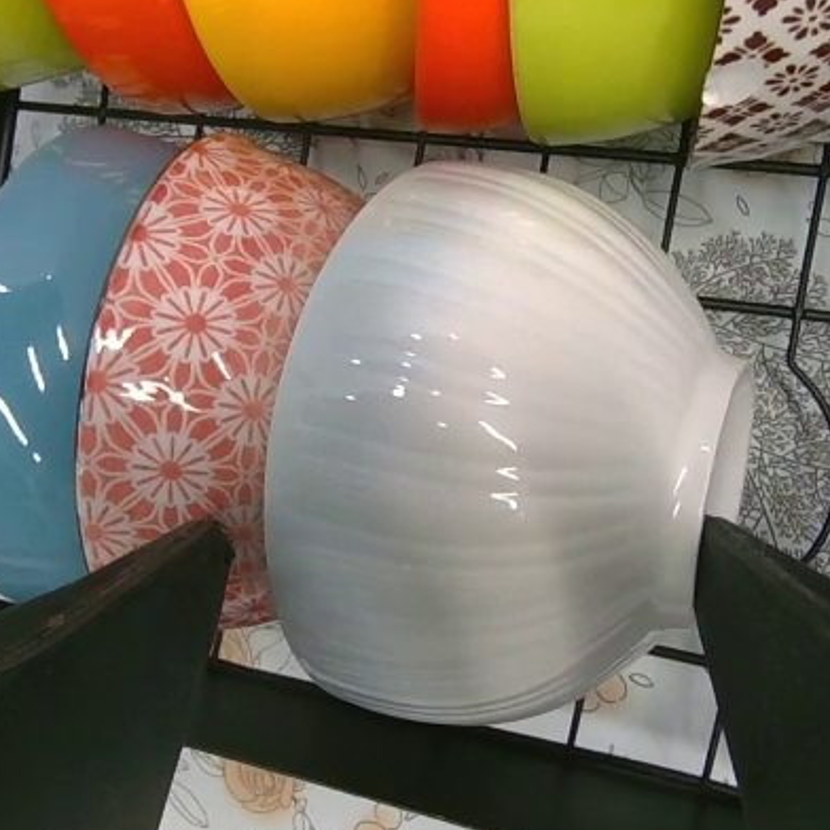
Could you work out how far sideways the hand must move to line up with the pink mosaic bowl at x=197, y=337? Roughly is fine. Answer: 45 millimeters to the left
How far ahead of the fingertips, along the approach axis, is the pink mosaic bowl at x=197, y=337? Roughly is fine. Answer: 23 millimeters
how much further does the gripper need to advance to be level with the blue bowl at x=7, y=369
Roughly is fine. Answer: 22 millimeters
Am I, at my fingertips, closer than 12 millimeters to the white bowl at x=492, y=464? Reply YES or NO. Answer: NO
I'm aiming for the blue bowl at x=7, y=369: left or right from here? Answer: left
